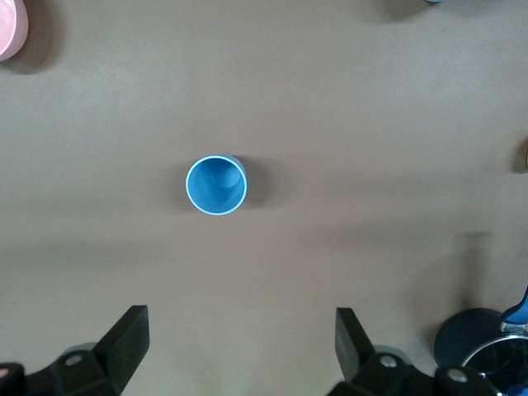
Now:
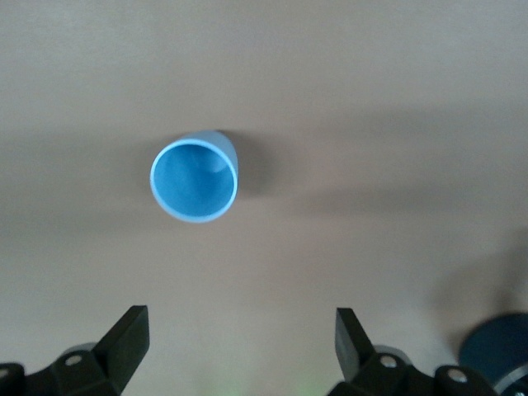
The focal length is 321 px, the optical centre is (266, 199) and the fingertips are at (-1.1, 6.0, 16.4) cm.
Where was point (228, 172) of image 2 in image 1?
[240, 183]
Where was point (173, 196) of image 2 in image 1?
[199, 198]
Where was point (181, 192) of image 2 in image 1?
[204, 197]
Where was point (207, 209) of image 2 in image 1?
[223, 207]
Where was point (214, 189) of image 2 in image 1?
[227, 197]
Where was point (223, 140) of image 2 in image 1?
[237, 160]
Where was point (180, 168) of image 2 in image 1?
[203, 181]
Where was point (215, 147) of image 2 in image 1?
[233, 162]
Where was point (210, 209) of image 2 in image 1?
[226, 207]
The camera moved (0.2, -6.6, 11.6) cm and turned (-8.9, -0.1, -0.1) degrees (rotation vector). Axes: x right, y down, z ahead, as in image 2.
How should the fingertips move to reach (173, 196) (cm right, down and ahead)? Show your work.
Match in image 1: (199, 198)
Lens distortion: small
Without the rotation = (199, 198) rotated by (8.9, 0.1, 0.1) degrees = (199, 148)
Disparity in y = 148 − 196 = -48 px
Pixels from centre = 148 − 199 = -51 px
Depth = (focal length × move down − pixels from centre × move ahead) ÷ disparity = (321 × (-6.6) − (-51) × 11.6) ÷ (-48) = (-2118.6 − (-591.6)) ÷ (-48) = -1527 ÷ (-48) = 31.8 cm
Right of the camera = (x − centre x) × depth ÷ focal length = (173 − 266) × 31.8 ÷ 321 = -9.2 cm
Down from the camera = (y − centre y) × depth ÷ focal length = (196 − 199) × 31.8 ÷ 321 = -0.3 cm
From the fingertips = (right, down, depth) − fingertips = (-9.2, -0.3, 31.8) − (-1.1, 6.0, 16.4) = (-8.1, -6.3, 15.4) cm
Between the fingers? no
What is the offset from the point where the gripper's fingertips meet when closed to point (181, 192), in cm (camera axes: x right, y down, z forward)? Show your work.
Match in image 1: (204, 197)
Lens distortion: small
Without the rotation = (204, 197) rotated by (8.9, 0.1, 0.1) degrees = (204, 147)
Disparity in y = 147 − 192 = -45 px
Pixels from centre = 147 − 199 = -52 px
Depth = (focal length × move down − pixels from centre × move ahead) ÷ disparity = (321 × (-6.6) − (-52) × 11.6) ÷ (-45) = (-2118.6 − (-603.2)) ÷ (-45) = -1515.4 ÷ (-45) = 33.7 cm
Right of the camera = (x − centre x) × depth ÷ focal length = (181 − 266) × 33.7 ÷ 321 = -8.9 cm
Down from the camera = (y − centre y) × depth ÷ focal length = (192 − 199) × 33.7 ÷ 321 = -0.7 cm
From the fingertips = (right, down, depth) − fingertips = (-8.9, -0.7, 33.7) − (-1.1, 6.0, 16.4) = (-7.8, -6.7, 17.3) cm
Between the fingers? no
